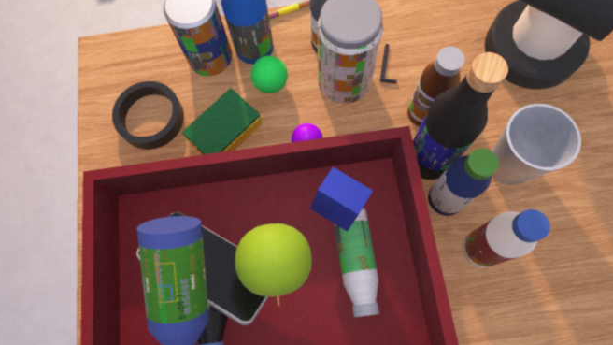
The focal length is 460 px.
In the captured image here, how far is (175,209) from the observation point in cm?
60.4

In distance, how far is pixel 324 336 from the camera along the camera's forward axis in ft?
1.803

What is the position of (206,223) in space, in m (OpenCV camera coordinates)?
(-0.132, 0.068, 0.596)

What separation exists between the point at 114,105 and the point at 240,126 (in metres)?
0.185

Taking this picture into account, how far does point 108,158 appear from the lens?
2.075 feet

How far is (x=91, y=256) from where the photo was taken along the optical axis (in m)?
0.514

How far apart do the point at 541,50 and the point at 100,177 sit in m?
0.583

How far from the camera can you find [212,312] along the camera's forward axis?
1.710ft

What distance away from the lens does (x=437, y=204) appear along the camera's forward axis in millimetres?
573

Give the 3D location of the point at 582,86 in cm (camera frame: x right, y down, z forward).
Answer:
(38.3, -11.9, 64.8)

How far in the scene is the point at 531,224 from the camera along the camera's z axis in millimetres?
440

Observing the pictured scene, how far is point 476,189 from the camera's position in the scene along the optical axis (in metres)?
0.492

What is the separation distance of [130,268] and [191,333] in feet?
0.569

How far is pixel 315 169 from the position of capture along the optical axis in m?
0.616

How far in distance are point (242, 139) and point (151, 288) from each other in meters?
0.251

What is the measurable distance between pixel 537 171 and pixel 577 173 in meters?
0.131

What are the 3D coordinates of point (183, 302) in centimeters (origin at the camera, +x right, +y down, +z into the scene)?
(-12.2, 12.8, 44.4)
